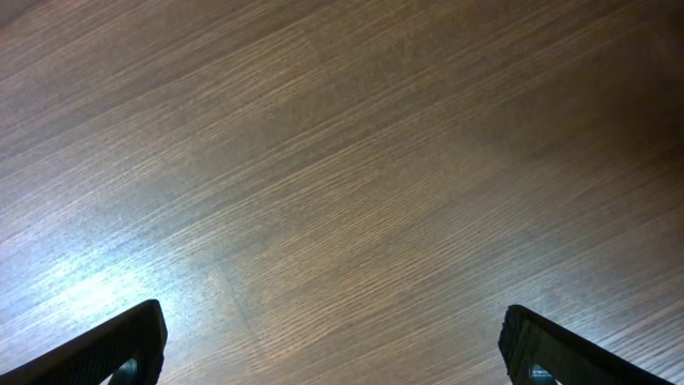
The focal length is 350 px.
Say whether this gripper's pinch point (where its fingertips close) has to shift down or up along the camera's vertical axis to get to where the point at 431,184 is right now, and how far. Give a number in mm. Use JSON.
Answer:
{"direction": "up", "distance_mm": 41}

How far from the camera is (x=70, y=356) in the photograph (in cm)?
6.2

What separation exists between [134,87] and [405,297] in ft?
1.008

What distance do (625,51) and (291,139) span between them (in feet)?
0.983

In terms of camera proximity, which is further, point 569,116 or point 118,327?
point 569,116

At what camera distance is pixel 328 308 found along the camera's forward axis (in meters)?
0.309

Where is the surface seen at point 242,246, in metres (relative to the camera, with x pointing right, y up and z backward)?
(-0.087, -0.049, -0.310)

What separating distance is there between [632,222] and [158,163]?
0.421 metres

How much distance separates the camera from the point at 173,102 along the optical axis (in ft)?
1.013

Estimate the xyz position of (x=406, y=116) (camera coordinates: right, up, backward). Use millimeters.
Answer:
(59, 66, -303)

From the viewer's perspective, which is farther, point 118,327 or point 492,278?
point 492,278

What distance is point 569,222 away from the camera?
0.986 ft

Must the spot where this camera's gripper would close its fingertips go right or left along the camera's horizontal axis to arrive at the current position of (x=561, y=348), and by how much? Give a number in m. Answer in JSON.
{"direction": "right", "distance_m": 0.047}

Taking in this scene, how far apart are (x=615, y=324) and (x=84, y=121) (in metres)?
0.506

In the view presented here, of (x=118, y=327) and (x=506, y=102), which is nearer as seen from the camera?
(x=118, y=327)

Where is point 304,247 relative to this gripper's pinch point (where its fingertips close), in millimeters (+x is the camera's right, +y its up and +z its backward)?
(-31, -15, -213)

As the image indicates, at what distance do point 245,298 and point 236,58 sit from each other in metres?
0.215

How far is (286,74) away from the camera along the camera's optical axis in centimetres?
30.5

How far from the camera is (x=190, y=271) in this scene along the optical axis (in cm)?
31.2

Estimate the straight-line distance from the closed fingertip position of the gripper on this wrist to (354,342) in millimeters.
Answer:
236

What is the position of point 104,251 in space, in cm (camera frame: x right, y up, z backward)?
(-21.4, -5.5, -31.4)

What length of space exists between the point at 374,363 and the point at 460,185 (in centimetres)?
17.5

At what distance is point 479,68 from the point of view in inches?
11.84

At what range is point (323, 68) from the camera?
0.999ft

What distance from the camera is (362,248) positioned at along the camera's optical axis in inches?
12.06
